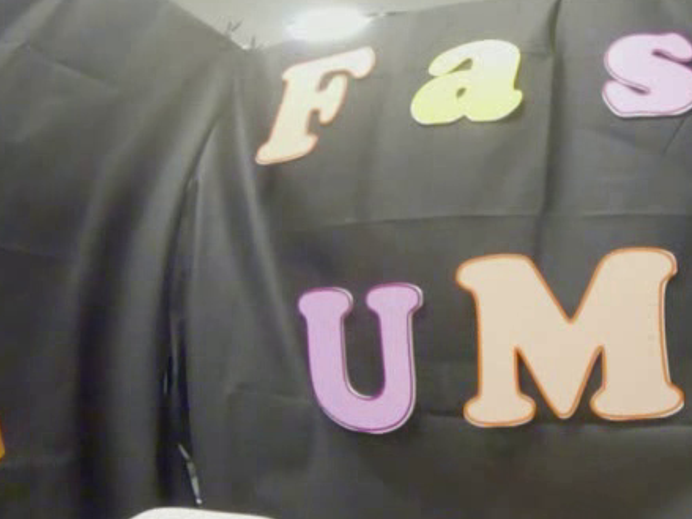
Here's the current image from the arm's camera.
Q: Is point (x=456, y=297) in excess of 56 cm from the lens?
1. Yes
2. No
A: 1. Yes
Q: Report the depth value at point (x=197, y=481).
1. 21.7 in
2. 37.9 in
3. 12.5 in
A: 2. 37.9 in
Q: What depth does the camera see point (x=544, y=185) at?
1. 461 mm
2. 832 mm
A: 2. 832 mm
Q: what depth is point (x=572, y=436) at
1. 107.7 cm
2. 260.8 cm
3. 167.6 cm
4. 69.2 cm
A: 4. 69.2 cm
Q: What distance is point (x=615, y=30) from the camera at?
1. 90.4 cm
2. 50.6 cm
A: 1. 90.4 cm
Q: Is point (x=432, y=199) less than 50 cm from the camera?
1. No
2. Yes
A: 1. No
